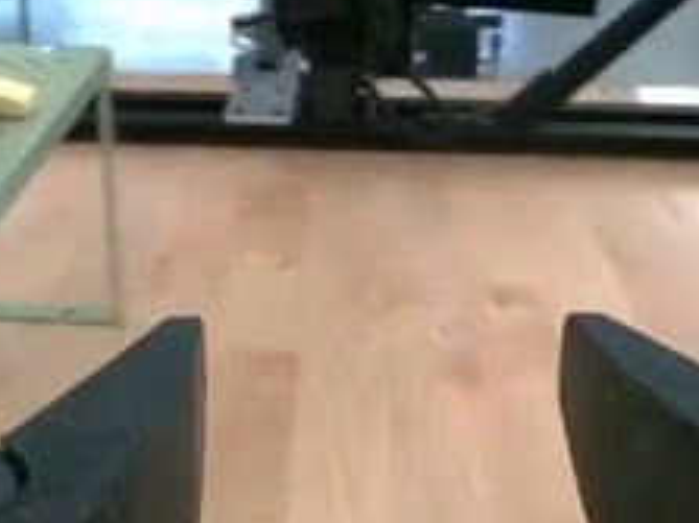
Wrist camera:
How far away from the viewer does pixel [653, 396] sit?

Approximately 87 mm.

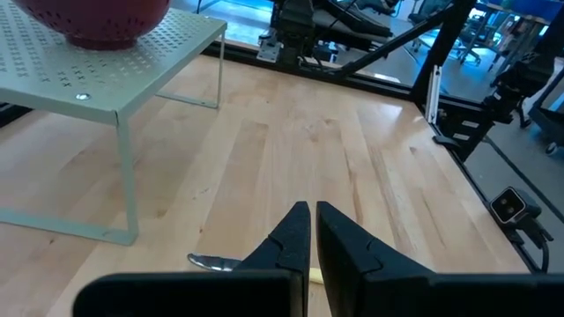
How far away from the viewer does pixel [545, 146] sit?

Approximately 2918 mm.

